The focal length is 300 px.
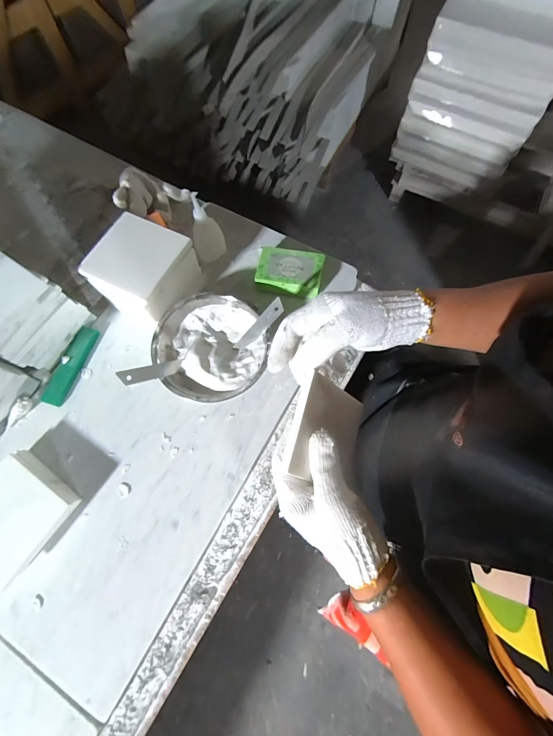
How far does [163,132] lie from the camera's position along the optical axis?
123.7 cm

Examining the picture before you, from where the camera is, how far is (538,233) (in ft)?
4.24

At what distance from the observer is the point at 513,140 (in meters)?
1.10

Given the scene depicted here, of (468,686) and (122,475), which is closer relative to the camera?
(468,686)

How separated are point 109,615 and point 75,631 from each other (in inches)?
1.43

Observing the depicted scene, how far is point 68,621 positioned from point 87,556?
0.06 meters

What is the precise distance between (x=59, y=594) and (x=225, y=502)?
0.660 feet

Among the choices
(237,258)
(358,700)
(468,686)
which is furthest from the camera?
(358,700)

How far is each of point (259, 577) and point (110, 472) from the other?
0.95 m

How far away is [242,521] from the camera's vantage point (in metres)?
0.36

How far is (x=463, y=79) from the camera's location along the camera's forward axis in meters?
1.07

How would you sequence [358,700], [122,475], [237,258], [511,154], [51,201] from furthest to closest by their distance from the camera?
[511,154]
[358,700]
[51,201]
[237,258]
[122,475]

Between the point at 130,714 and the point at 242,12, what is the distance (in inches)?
100.30

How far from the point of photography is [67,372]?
0.40 metres

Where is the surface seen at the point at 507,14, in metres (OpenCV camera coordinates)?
(0.736, -1.127, 0.954)

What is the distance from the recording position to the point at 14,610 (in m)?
0.33

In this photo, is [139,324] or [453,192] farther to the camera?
[453,192]

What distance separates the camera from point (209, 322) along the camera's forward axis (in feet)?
1.36

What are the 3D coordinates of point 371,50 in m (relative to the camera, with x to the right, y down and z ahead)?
(0.456, -1.526, 1.435)

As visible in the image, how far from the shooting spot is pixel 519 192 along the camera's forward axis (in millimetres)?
1542

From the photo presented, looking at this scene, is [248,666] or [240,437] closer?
[240,437]

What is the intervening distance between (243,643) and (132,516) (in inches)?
37.97

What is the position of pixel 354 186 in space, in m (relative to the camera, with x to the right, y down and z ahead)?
(0.414, -0.972, 1.597)
